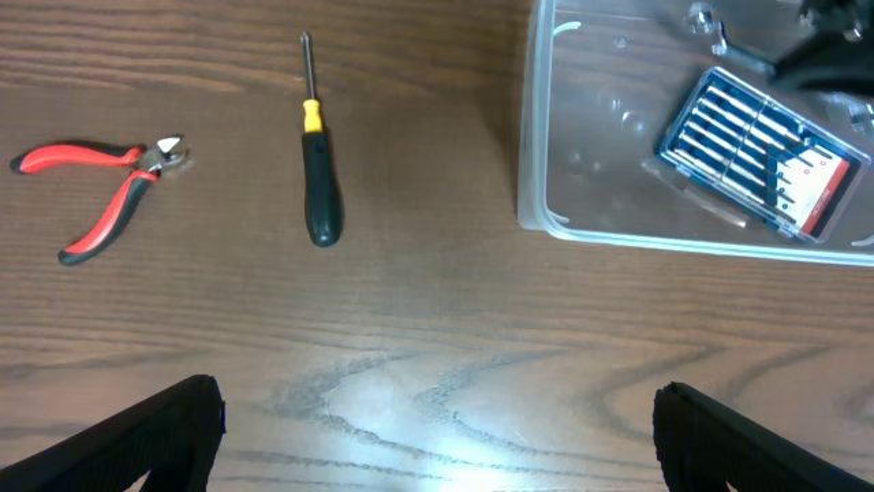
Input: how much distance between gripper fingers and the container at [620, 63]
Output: Around 0.313m
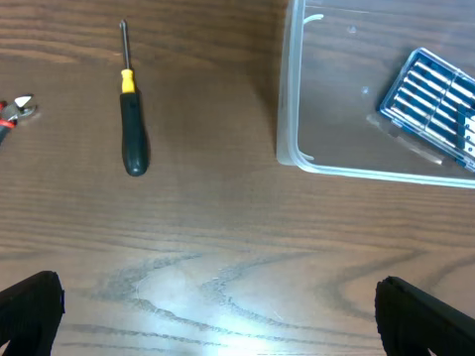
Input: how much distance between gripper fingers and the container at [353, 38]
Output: Around 0.317m
